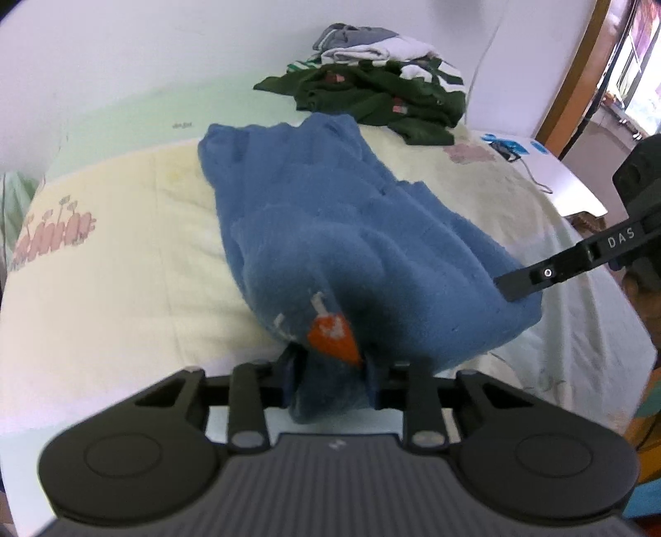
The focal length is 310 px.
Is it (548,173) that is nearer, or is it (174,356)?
(174,356)

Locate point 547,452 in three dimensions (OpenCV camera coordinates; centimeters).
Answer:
(4.6, 3.9, 4.8)

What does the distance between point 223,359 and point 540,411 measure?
191 mm

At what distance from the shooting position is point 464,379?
0.302 feet

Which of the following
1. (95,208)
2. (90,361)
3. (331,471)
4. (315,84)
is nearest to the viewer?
(331,471)

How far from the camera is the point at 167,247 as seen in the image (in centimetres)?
24.3

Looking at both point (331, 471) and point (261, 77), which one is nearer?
point (331, 471)

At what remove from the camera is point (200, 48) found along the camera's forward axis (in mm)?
405

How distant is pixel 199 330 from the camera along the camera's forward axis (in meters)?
0.205

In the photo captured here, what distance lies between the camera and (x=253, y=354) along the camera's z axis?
20.4 centimetres

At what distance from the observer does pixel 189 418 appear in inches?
2.66

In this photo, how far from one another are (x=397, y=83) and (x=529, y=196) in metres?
0.279

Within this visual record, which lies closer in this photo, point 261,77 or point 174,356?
point 174,356

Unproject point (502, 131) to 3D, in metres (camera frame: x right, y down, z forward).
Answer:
(0.637, -0.572, 0.986)

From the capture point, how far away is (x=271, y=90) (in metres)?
0.480

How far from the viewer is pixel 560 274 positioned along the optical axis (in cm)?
16.3

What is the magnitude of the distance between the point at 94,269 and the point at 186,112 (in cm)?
31.9

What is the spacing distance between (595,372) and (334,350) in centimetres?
31.2

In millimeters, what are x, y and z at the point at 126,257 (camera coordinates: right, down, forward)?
(-191, -17, 227)

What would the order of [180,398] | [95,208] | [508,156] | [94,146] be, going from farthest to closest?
[508,156], [94,146], [95,208], [180,398]

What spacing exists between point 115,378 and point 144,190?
0.684ft

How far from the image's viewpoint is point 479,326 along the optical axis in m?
0.165

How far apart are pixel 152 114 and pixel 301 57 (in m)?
0.325
